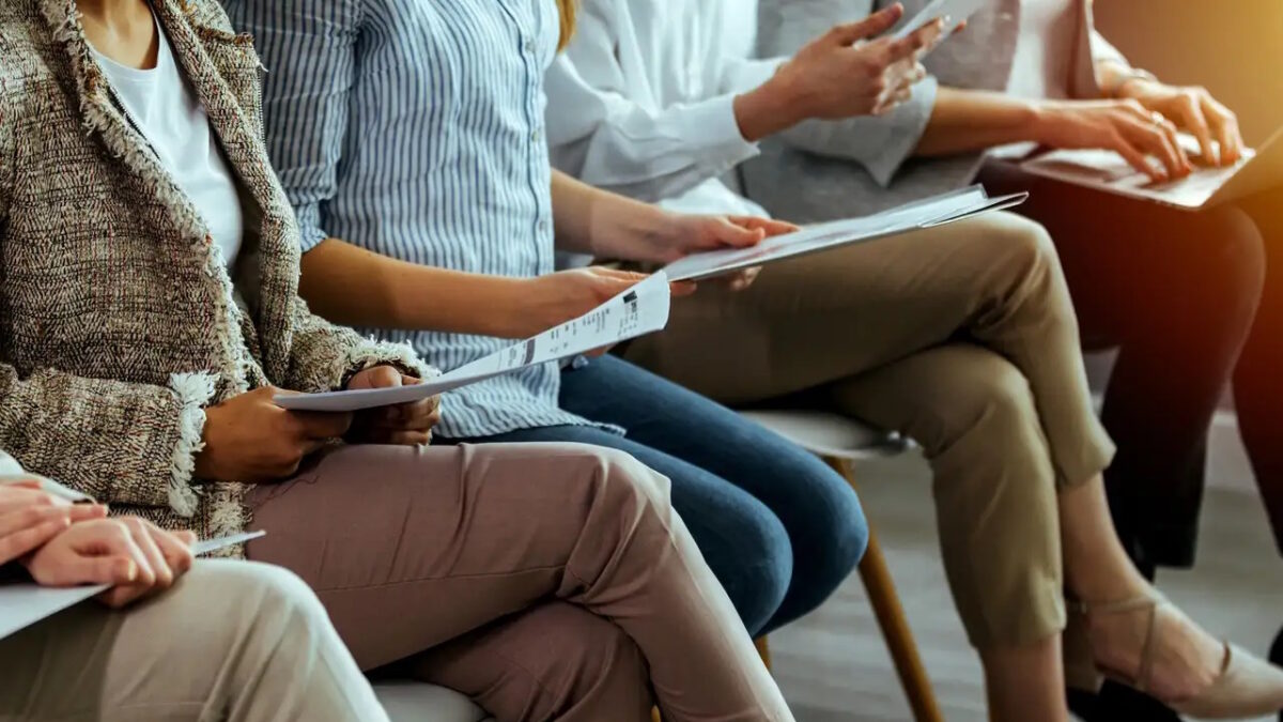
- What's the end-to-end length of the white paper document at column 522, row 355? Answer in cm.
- 27cm.
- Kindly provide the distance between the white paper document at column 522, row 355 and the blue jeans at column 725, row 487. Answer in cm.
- 34cm.
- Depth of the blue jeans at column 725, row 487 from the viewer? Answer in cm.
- 180cm.
